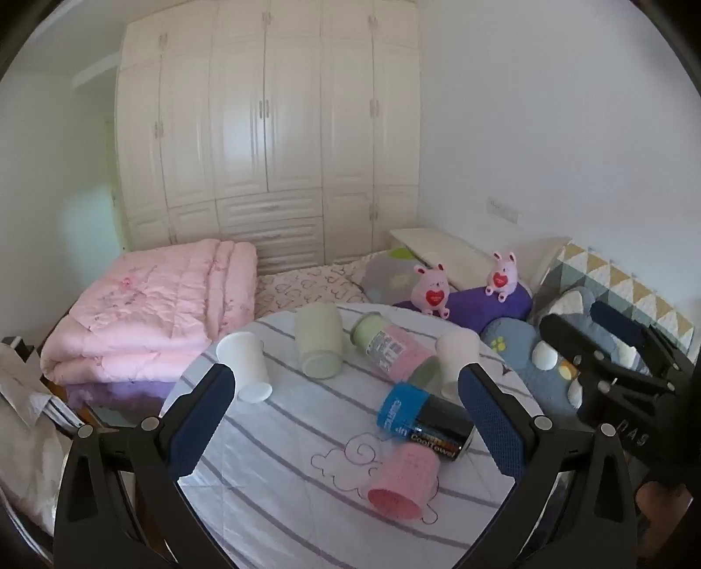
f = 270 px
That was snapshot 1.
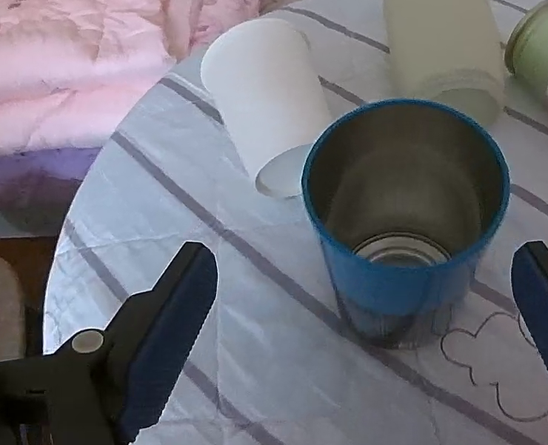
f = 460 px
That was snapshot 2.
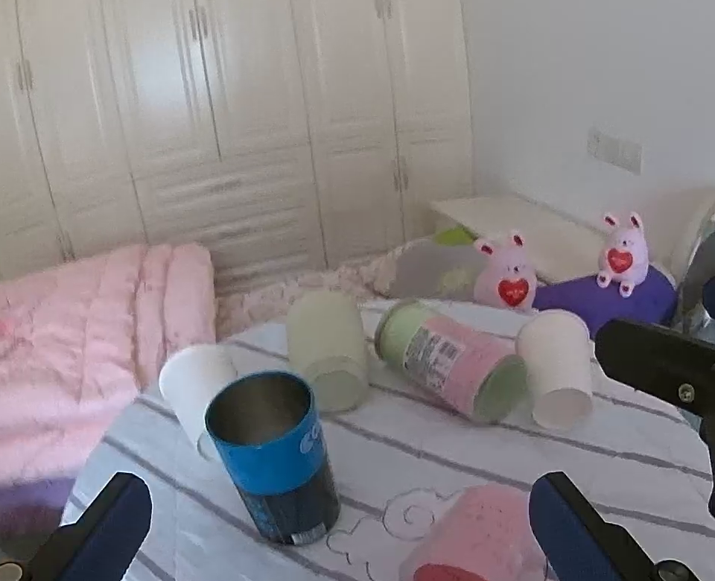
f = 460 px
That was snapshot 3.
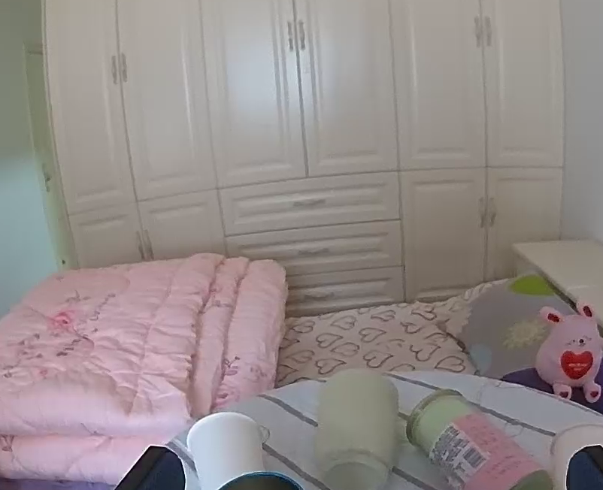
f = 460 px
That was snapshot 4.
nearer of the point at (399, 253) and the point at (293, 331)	the point at (293, 331)
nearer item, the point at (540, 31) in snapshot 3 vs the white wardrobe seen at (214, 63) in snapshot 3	the point at (540, 31) in snapshot 3
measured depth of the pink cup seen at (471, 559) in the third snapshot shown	7.8 in
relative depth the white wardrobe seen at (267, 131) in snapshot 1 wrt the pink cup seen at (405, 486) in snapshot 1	55.9 in
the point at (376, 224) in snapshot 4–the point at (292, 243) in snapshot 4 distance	15.2 in
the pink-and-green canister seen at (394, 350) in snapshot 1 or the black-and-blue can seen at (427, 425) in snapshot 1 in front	the black-and-blue can
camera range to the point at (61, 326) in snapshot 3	38.8 in
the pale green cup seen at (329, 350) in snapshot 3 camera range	15.3 in
